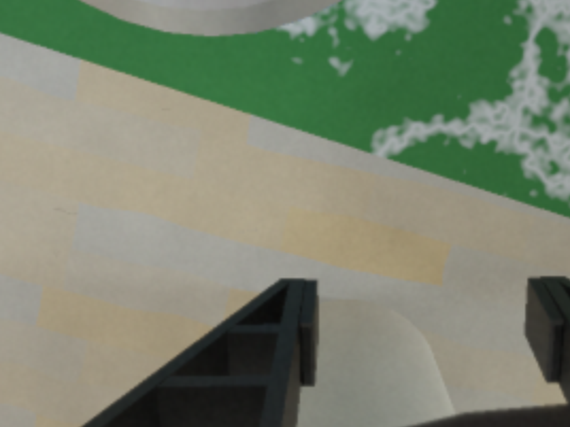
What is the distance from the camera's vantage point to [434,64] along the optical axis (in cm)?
21.7

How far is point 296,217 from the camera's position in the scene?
23.8 centimetres

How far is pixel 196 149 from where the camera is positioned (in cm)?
23.4

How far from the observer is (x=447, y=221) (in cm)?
23.3

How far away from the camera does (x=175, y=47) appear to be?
224 millimetres

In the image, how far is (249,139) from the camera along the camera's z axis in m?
0.23

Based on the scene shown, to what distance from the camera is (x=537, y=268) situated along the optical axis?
0.23 meters

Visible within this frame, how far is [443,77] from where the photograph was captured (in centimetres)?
21.8
